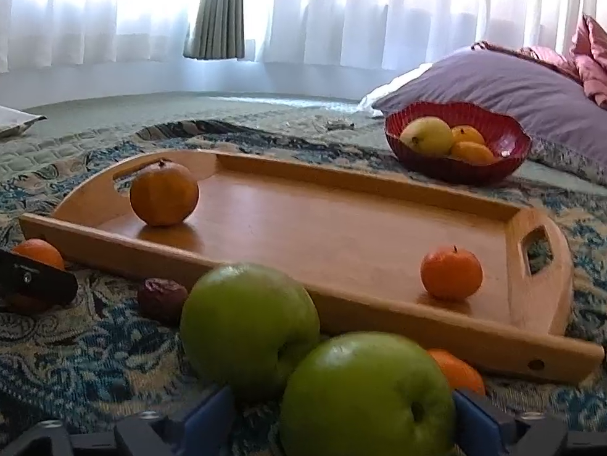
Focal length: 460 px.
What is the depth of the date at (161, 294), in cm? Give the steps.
True size ≈ 2.2 cm
Opposite edges: (153, 320), (167, 279)
Size in pixels = √((167 - 153)² + (320 - 279)²) = 43 px
Depth = focal length · true size / size in pixels = 460 · 2.2 / 43 = 23.5 cm
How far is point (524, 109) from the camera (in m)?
0.920
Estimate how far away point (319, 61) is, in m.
1.733
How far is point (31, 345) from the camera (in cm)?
18.6
